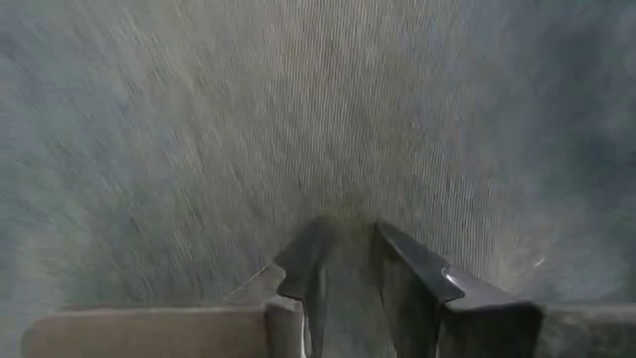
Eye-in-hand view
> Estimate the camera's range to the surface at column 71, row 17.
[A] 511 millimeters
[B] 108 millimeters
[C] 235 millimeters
B
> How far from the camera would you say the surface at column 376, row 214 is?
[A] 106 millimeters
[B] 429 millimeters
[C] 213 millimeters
A
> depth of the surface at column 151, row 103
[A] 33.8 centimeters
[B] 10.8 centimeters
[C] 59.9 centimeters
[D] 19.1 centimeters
B
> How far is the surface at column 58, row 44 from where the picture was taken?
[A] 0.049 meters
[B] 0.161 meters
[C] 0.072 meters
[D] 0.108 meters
D
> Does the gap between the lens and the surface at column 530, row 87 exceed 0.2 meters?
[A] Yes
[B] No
B
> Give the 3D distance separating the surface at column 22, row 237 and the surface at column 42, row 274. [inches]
0.6 inches
